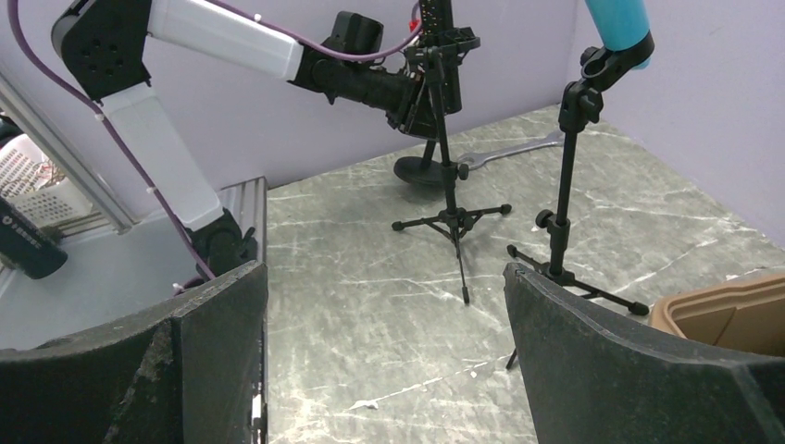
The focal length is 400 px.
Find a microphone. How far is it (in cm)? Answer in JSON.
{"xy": [622, 34], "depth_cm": 29.2}
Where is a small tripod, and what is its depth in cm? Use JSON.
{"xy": [456, 217], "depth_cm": 58.6}
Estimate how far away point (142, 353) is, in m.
0.077
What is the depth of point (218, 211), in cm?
54.7
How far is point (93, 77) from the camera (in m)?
0.391
